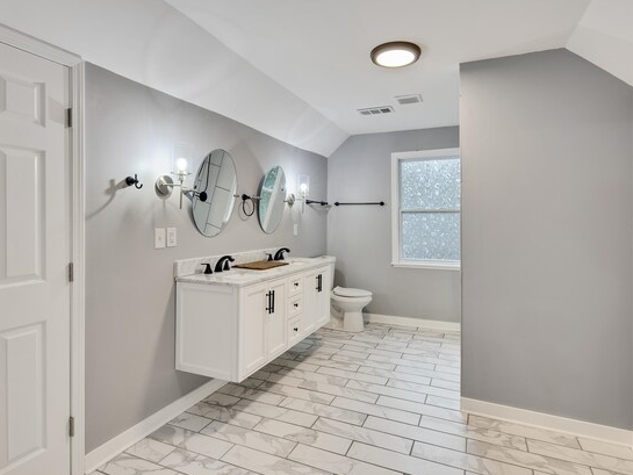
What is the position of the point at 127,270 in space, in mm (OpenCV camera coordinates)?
(-1109, 191, 2145)

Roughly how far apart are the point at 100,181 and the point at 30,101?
462mm

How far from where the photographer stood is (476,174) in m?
2.41

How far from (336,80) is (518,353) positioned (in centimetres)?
244

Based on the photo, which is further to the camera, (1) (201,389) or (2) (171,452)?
(1) (201,389)

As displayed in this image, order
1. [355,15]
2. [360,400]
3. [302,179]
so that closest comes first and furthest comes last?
[355,15], [360,400], [302,179]

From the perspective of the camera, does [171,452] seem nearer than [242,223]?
Yes

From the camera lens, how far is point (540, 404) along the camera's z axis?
2.26 meters

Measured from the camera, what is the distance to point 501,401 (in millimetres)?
2374

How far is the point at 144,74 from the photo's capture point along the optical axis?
2.16 metres

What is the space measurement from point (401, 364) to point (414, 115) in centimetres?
255

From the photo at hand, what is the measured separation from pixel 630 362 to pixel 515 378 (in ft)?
2.09

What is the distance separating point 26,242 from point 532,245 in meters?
2.78

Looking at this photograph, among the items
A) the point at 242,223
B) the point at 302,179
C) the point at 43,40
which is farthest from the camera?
the point at 302,179

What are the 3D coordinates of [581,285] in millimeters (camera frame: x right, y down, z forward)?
(1646, 295, 2153)

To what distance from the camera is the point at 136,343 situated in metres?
2.21

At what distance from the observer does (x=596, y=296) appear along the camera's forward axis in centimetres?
212

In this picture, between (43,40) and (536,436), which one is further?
(536,436)

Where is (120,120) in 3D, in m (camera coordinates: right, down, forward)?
(-1.12, -0.67, 2.09)

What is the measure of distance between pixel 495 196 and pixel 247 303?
5.92 feet

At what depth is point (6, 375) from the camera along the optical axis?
161 centimetres

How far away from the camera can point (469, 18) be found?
197 cm

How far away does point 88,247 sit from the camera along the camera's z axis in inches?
76.0
